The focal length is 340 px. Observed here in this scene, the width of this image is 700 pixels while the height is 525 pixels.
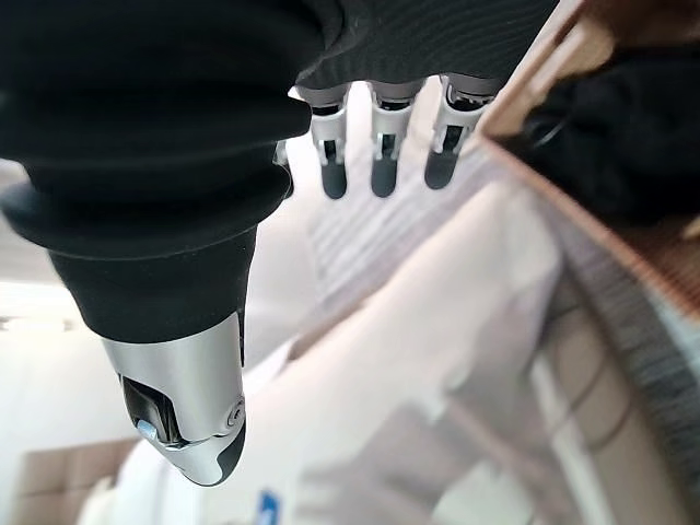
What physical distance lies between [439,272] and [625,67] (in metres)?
0.328

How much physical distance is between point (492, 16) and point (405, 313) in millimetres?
368

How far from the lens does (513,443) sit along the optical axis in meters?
0.339

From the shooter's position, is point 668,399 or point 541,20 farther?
point 668,399

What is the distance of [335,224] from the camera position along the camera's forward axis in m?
1.261

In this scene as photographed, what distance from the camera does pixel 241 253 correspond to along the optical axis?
0.064 metres

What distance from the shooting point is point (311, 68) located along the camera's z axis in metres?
0.070

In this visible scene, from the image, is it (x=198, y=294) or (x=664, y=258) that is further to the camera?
(x=664, y=258)

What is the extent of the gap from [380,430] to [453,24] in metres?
0.363

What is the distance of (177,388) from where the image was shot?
0.213ft

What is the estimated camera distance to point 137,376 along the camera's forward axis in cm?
6.3

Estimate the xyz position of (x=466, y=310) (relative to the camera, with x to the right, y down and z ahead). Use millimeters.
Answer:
(154, 36, 402)

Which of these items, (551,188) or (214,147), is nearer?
(214,147)

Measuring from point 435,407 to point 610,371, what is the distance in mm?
199

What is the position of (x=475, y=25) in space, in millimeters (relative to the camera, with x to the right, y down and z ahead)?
(35, -63, 85)

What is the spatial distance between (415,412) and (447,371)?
0.182 ft

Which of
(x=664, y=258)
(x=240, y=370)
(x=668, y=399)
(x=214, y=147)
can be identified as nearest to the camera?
(x=214, y=147)

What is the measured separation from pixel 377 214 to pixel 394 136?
0.924 meters

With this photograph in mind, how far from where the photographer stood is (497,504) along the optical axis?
315 millimetres

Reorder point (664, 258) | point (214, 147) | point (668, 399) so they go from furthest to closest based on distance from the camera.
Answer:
1. point (668, 399)
2. point (664, 258)
3. point (214, 147)

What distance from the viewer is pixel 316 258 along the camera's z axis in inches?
53.01

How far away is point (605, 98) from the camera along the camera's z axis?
0.403 m

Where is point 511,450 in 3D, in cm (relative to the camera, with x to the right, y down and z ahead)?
(17.0, 16.5, 33.3)
